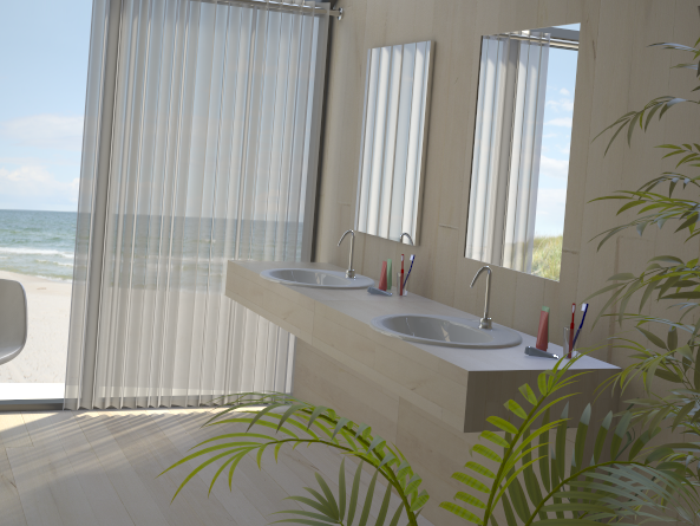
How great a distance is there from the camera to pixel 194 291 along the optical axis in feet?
17.0

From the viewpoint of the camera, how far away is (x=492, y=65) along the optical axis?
12.9 feet

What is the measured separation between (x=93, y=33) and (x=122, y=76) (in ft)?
0.78

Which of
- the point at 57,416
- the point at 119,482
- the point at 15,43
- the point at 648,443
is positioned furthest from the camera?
the point at 15,43

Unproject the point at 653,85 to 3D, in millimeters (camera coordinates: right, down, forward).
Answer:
(902, -525, 3061)

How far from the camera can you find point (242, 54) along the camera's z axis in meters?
5.17

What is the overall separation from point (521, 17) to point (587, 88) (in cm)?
52

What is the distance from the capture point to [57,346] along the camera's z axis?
15117 millimetres

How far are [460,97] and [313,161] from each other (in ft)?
4.54

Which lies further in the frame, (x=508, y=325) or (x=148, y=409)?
(x=148, y=409)

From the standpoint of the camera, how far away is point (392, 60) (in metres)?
4.68

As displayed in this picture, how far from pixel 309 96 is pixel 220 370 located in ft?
4.80

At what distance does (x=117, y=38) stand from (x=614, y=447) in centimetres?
371

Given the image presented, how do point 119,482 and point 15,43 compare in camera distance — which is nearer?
point 119,482

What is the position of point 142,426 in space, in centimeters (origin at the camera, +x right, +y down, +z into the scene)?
(-97, 76, 499)

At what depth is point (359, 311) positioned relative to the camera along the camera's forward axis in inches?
153

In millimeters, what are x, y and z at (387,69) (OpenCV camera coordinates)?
(173, -884, 4720)

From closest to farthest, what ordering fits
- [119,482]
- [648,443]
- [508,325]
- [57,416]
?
[648,443], [508,325], [119,482], [57,416]

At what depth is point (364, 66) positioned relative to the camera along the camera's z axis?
5027 mm

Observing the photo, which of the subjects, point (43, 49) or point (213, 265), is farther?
point (43, 49)

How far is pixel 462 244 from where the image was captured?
4105mm

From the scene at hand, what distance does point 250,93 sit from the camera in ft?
17.2

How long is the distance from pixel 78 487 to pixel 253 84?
85.0 inches
